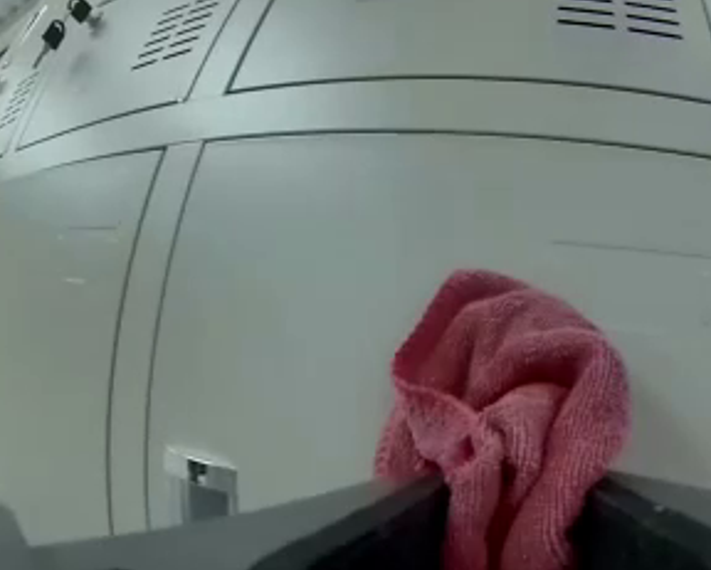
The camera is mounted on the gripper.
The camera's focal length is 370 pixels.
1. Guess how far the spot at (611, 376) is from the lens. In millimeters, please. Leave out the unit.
76
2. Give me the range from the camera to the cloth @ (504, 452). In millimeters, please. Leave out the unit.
80
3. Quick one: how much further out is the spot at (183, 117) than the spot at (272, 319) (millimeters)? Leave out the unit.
57
